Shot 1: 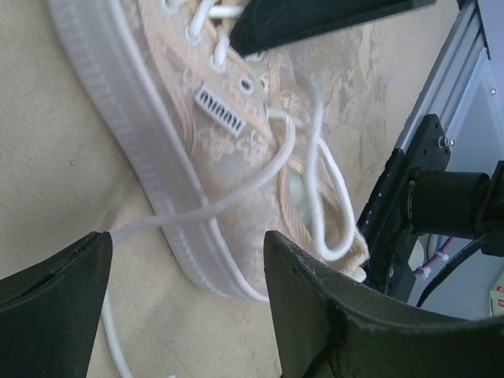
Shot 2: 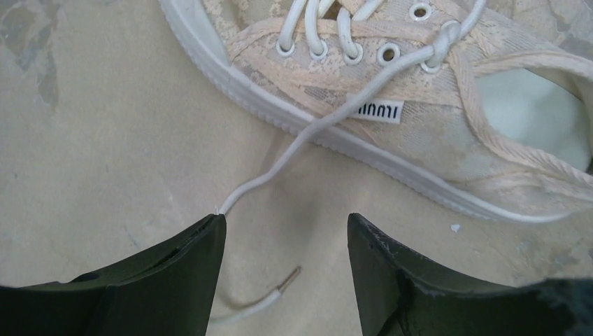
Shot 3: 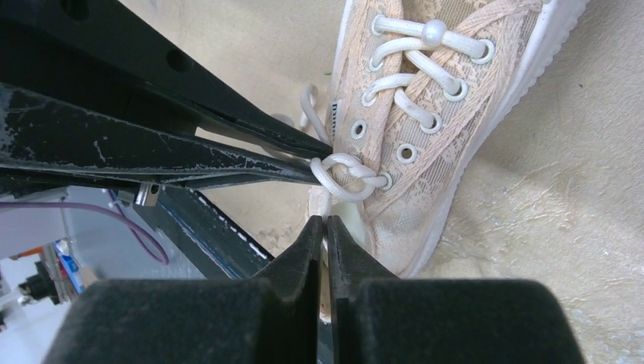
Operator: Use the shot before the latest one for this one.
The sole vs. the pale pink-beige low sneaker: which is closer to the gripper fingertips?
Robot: The pale pink-beige low sneaker
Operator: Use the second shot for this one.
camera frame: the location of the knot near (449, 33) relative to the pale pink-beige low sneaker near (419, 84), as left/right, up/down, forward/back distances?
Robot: Right: 0.4 in, then up: 0.7 in, then back: 0.2 in
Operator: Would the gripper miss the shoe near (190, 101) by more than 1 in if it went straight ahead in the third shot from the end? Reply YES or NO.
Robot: YES
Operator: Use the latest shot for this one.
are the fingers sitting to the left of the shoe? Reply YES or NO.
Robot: YES
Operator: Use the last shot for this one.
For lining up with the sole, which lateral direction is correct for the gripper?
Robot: Right
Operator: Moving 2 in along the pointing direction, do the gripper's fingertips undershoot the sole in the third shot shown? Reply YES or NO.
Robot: NO
